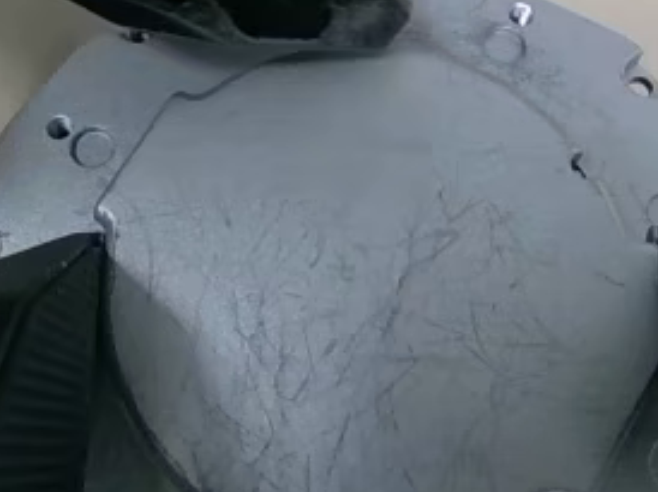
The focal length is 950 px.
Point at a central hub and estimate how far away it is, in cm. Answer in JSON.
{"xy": [383, 306], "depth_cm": 9.4}
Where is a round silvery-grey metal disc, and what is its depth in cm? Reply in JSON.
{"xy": [392, 411], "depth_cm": 9.0}
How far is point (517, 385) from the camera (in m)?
0.092
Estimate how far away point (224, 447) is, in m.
0.090
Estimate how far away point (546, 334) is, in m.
0.093
